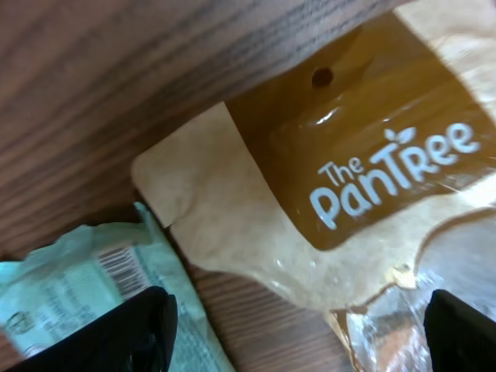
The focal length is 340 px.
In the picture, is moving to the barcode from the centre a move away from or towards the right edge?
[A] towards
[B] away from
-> [B]
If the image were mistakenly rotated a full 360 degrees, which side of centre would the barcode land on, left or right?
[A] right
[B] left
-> [B]
